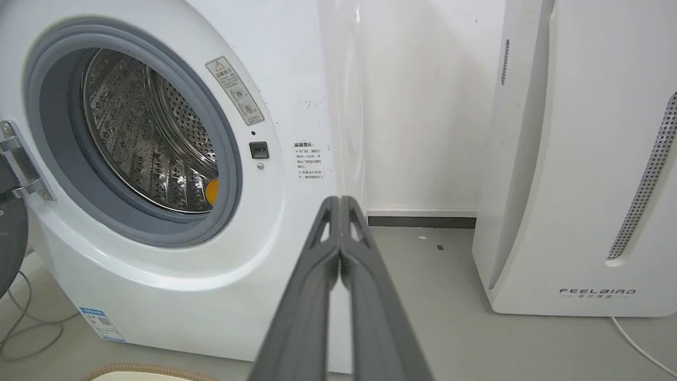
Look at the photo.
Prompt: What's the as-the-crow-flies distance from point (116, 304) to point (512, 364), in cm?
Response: 80.2

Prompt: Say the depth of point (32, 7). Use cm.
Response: 31.7

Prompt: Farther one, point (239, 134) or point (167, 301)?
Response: point (167, 301)

